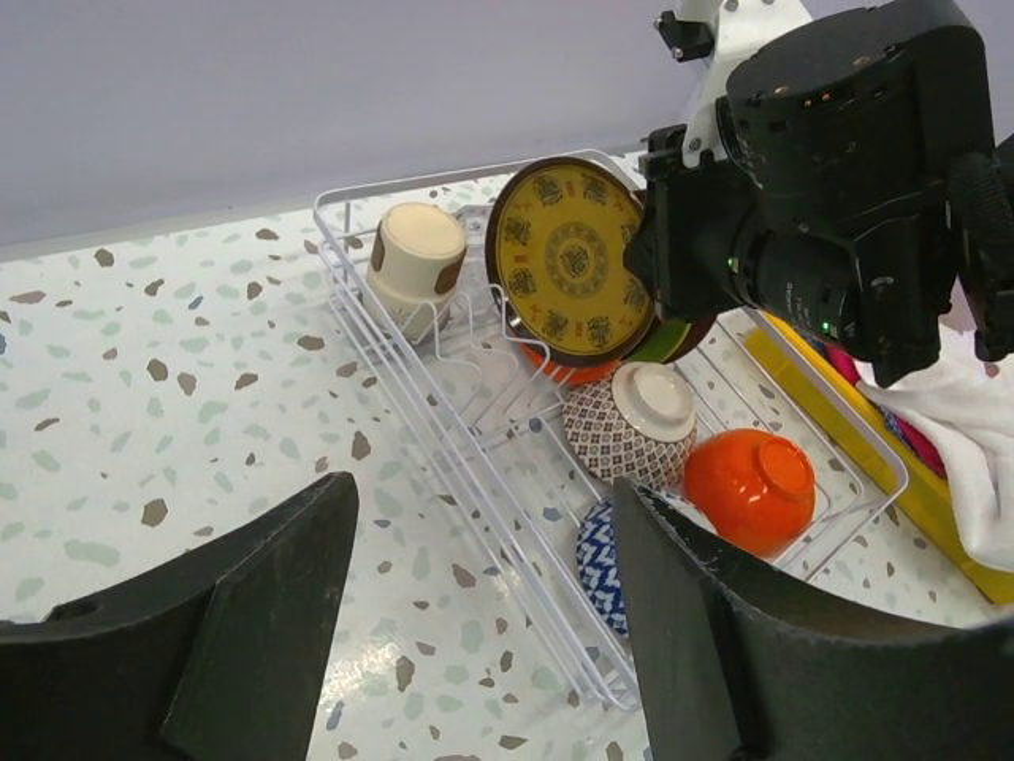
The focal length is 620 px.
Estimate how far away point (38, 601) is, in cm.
34.6
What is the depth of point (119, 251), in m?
0.50
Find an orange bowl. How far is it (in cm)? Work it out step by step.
Position in the image: (748, 479)
Edges: (709, 441), (801, 532)
Size in the image = √((801 - 709)² + (532 - 441)²) = 129 px
Physical size ≈ 9.8 cm
Depth = focal length · physical size / size in the image = 620 · 9.8 / 129 = 47.1 cm
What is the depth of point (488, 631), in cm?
41.7
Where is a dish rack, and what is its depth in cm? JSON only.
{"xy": [472, 400], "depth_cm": 52.3}
